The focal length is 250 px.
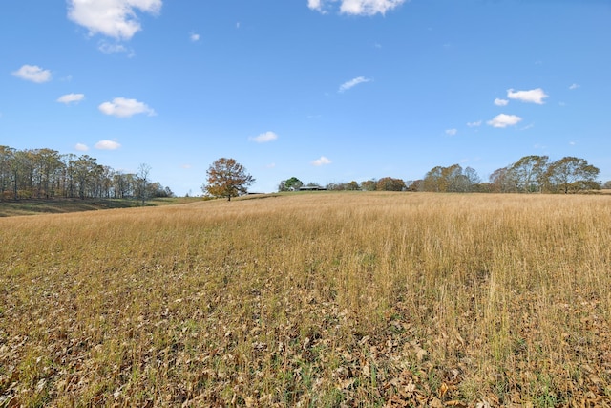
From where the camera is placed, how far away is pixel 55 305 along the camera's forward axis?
21.7 ft

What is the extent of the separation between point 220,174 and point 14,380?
54.2 metres

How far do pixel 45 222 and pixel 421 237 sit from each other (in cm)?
2294

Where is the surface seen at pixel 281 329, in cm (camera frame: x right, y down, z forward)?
(-48, 249, 498)

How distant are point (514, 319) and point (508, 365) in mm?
1318

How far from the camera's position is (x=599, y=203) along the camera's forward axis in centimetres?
1433

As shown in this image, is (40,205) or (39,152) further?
(39,152)

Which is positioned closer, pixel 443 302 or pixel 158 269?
pixel 443 302

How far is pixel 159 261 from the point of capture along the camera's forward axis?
946cm

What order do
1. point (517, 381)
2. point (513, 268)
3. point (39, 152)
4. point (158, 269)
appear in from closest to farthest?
point (517, 381) → point (513, 268) → point (158, 269) → point (39, 152)

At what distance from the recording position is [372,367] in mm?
3873

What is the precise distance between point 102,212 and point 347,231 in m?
27.4

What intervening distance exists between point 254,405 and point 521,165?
73.7 meters

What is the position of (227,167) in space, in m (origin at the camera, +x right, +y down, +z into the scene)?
(-17.48, -8.15, 56.19)

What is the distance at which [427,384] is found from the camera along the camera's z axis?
11.3 feet

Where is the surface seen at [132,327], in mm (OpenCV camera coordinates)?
(-3737, 2656, 5395)

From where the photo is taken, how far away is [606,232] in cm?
768

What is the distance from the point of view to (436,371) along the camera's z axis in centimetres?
363

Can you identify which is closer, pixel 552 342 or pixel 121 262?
pixel 552 342

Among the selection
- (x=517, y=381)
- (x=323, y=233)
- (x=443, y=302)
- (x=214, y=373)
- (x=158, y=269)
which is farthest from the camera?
(x=323, y=233)

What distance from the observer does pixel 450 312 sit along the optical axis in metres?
4.74

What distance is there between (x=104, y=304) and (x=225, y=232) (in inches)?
256

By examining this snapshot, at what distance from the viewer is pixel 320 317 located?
5270 millimetres
